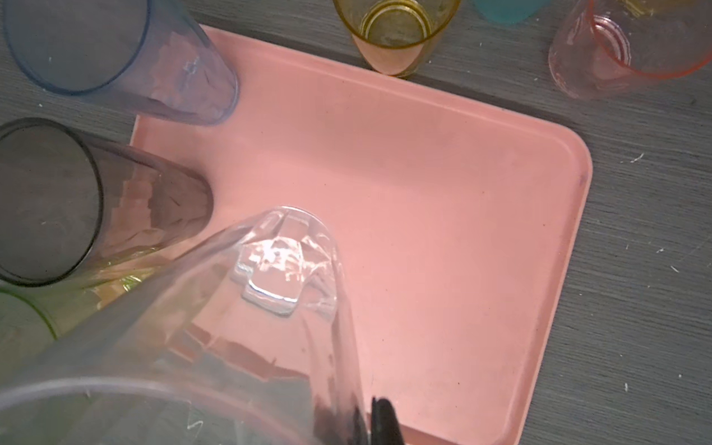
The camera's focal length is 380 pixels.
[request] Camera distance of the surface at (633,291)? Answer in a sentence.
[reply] Its depth is about 30.3 cm.
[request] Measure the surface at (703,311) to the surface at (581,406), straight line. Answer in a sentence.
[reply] It comes to 12.2 cm.
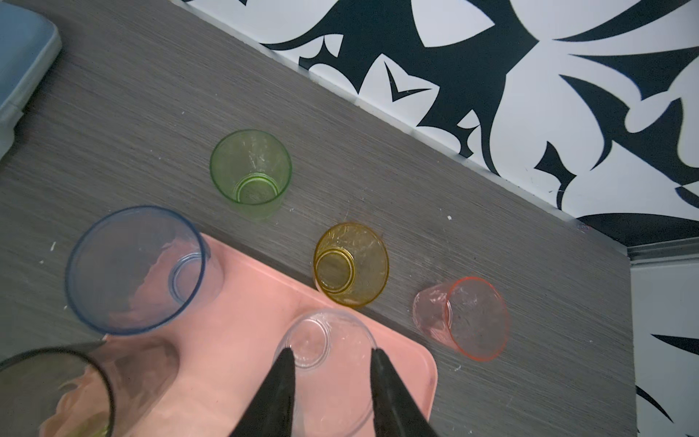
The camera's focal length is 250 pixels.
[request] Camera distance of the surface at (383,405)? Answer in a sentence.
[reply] Its depth is about 7.3 cm.
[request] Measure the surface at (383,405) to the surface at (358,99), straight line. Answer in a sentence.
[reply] It comes to 46.4 cm.
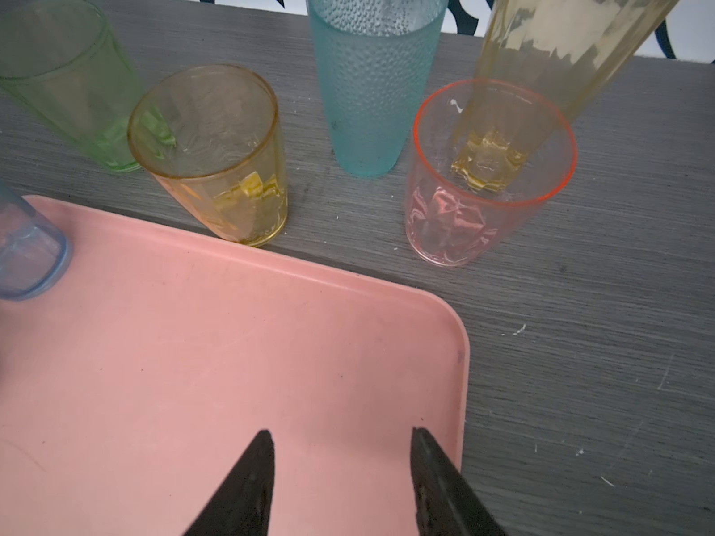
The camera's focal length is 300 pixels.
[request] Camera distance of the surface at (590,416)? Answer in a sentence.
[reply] Its depth is about 19.4 cm.
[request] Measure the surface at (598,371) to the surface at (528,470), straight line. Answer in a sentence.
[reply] It comes to 7.9 cm.
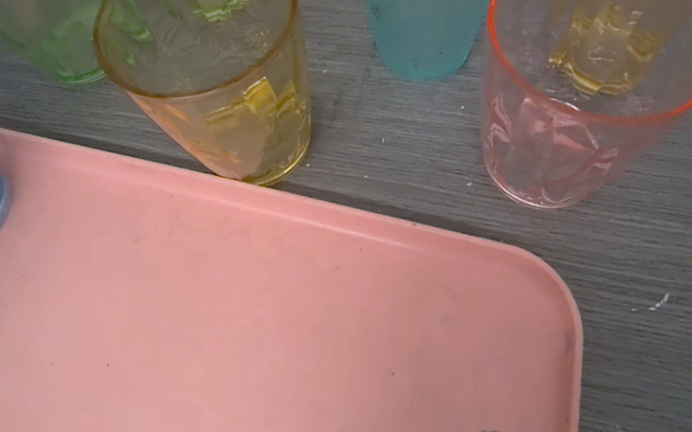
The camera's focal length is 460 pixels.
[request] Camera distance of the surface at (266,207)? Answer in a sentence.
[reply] Its depth is about 24.7 cm.
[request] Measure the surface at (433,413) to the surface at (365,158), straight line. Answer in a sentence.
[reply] It comes to 12.6 cm.
